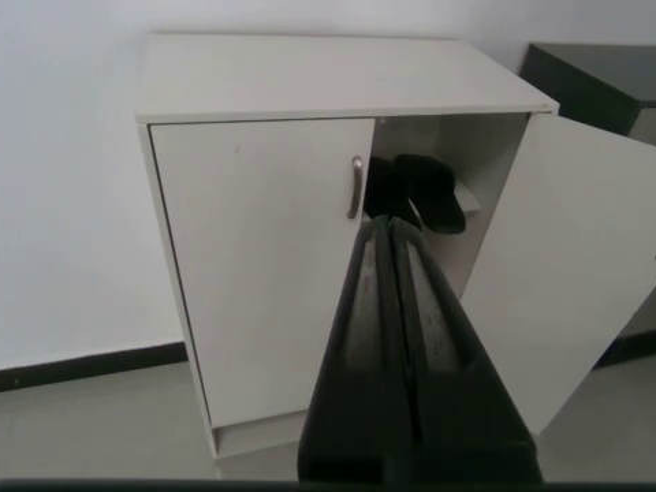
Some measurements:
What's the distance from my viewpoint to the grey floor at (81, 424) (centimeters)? 88.2 cm
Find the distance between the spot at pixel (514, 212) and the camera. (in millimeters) 594 mm
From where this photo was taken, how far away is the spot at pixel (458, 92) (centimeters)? 49.7 cm
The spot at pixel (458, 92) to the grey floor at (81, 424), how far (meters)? 0.899 m
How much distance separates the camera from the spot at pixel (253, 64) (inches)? 20.1 in
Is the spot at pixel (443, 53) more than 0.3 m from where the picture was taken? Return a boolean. true
